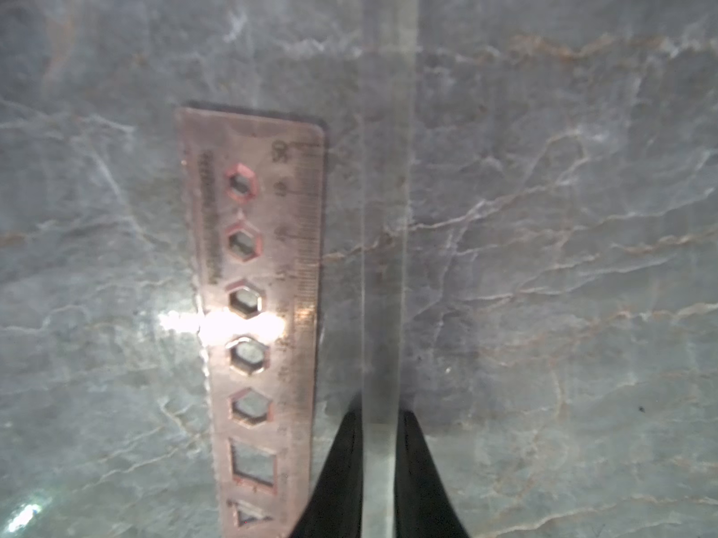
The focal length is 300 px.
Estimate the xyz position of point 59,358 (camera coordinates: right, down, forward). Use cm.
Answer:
(-8.8, 2.5, 9.5)

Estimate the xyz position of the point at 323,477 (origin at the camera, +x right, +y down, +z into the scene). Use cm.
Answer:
(-0.8, 4.6, 7.3)

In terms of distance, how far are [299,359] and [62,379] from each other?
7.2 cm

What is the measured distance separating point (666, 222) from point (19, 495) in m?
0.23

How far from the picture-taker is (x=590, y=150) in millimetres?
71

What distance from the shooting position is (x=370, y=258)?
0.08m

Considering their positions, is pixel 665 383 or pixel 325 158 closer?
pixel 325 158

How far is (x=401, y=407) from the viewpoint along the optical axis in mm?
101

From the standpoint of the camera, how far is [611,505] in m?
0.12

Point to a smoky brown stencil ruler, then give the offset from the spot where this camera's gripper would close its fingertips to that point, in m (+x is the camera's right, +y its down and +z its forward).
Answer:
(259, 303), offset (-0.034, -0.039, -0.009)

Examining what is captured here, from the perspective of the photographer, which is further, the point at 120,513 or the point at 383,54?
the point at 120,513

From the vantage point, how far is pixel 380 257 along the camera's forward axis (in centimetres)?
8.2

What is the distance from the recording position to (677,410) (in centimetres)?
10.1

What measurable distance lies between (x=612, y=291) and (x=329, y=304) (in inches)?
3.25

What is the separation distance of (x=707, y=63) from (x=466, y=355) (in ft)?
0.29

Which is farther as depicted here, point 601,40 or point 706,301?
point 706,301

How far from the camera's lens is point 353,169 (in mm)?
74

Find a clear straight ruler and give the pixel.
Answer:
(384, 234)

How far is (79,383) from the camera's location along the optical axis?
0.10 metres
